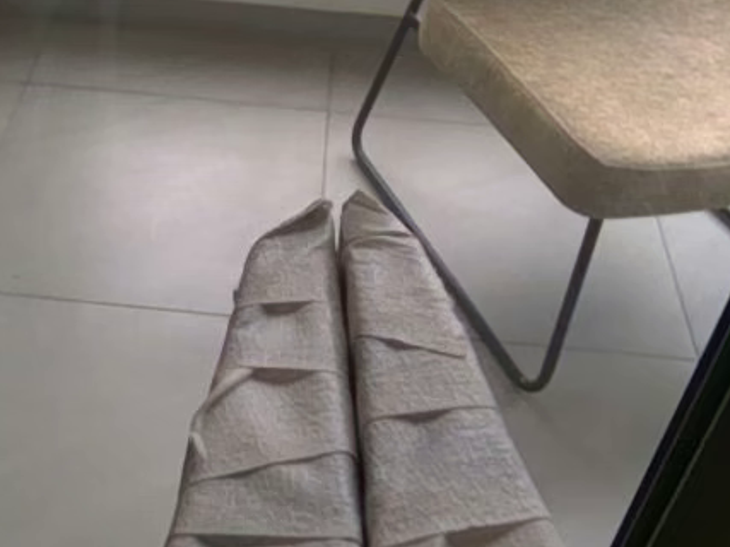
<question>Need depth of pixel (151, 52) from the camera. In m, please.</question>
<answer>2.10 m</answer>
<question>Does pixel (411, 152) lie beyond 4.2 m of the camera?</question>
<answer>No</answer>
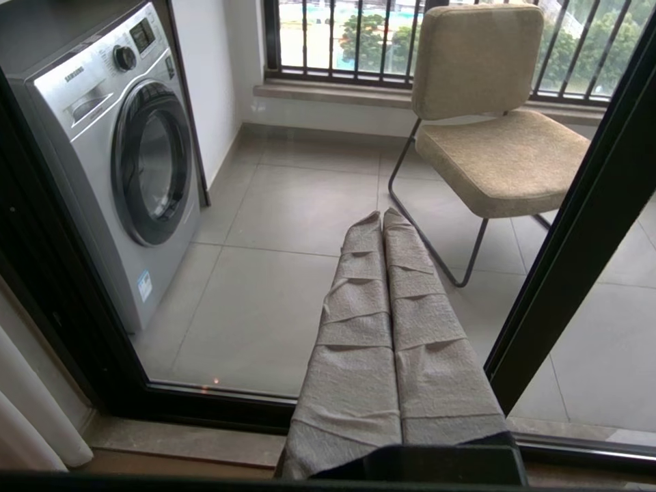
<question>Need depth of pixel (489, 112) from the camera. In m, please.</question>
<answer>1.79 m</answer>
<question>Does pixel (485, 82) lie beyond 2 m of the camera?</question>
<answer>No</answer>
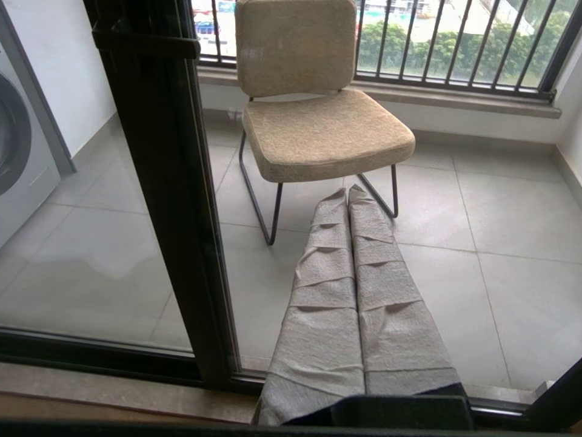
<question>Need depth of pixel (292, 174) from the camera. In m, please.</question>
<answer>1.35 m</answer>
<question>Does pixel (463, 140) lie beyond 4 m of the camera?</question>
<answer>No</answer>
